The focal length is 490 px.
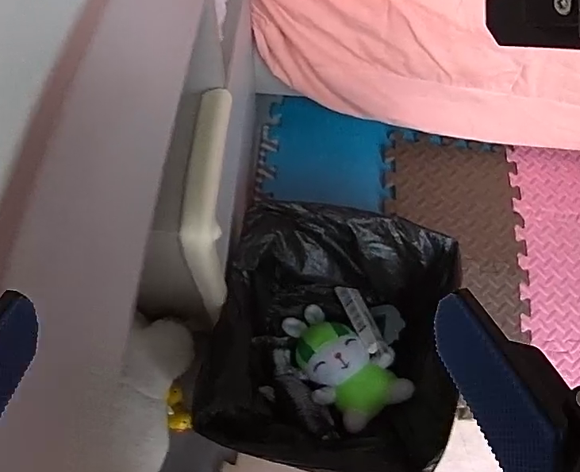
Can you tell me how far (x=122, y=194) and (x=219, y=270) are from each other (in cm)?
36.2

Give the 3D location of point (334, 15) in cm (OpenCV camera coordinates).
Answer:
(8.2, -37.1, 77.4)

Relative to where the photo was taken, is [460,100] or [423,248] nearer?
[423,248]

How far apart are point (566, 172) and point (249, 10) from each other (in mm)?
827

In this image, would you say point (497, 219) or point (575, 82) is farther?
point (497, 219)

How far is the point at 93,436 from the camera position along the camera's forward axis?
0.239 m

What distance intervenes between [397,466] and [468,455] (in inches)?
11.19

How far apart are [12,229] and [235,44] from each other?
21.96 inches

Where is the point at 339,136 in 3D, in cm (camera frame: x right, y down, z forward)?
(11.5, -22.3, 108.9)

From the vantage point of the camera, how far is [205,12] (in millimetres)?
447

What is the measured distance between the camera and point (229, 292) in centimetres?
70.0

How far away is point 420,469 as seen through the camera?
1.955ft

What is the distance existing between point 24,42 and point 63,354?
0.448 feet

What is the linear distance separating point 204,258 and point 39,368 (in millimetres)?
370

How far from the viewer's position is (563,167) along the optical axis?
105.6cm

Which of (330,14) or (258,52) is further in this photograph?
(258,52)

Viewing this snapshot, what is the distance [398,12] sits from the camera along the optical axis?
0.757m

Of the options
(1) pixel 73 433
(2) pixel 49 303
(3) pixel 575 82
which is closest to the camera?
(2) pixel 49 303

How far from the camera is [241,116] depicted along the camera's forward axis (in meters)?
0.730

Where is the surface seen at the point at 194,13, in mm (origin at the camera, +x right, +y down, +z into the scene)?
(-81, -192, 388)

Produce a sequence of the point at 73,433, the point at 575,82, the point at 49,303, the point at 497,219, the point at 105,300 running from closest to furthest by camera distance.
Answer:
the point at 49,303 < the point at 73,433 < the point at 105,300 < the point at 575,82 < the point at 497,219

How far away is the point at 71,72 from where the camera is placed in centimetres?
17.8

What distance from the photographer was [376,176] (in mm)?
1048
